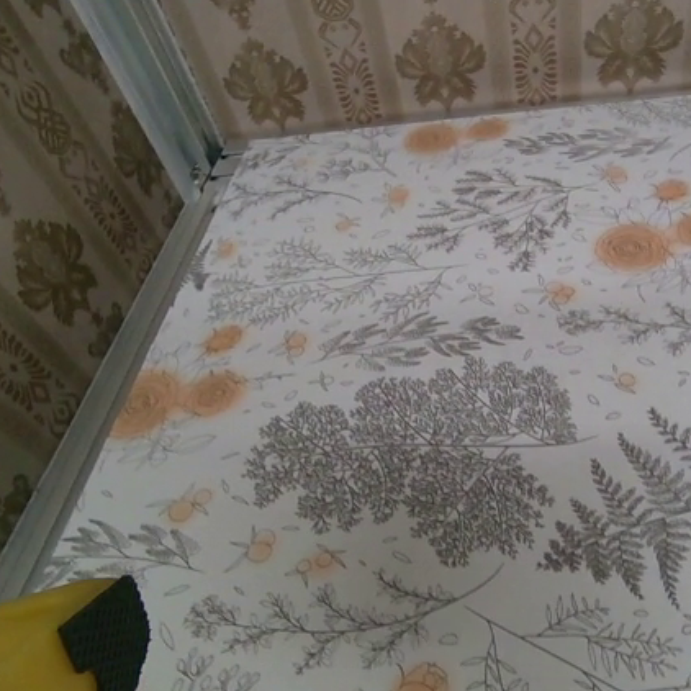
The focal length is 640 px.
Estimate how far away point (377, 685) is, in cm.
23.5
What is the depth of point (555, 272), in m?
0.354
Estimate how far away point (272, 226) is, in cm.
42.6
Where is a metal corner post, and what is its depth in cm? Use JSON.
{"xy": [143, 76], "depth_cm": 48.3}
